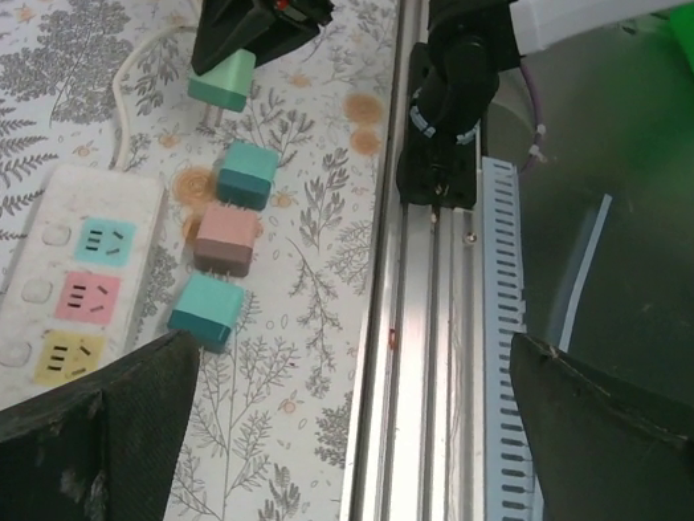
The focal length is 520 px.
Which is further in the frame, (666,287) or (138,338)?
(666,287)

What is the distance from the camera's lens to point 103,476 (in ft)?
0.308

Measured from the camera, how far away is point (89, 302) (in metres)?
0.333

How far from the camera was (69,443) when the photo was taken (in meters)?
0.083

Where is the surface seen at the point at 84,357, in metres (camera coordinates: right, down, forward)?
(-0.163, 0.060, 0.317)

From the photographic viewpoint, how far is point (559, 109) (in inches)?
22.51

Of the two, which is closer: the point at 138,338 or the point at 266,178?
the point at 138,338

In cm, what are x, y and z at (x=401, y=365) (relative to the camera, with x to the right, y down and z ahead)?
(4.2, 8.0, 39.6)

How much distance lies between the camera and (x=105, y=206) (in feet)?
1.201

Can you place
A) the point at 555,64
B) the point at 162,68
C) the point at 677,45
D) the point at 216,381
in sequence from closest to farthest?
the point at 216,381 → the point at 162,68 → the point at 555,64 → the point at 677,45

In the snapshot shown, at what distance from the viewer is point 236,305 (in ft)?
1.184

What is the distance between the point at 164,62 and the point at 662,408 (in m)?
0.494

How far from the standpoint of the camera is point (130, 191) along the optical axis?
14.81 inches

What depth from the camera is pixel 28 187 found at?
393mm

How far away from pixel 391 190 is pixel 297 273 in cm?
12.4

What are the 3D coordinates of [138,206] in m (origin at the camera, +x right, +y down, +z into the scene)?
(-0.149, -0.039, 0.372)

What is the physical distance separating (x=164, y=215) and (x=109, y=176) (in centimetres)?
4.7

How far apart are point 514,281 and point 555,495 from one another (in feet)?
1.173

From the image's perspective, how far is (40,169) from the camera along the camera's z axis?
40.2cm

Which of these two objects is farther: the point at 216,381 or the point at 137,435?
the point at 216,381

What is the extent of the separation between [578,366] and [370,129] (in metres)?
0.415

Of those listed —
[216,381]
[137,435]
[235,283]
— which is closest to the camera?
[137,435]

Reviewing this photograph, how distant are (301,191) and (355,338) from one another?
5.38 inches
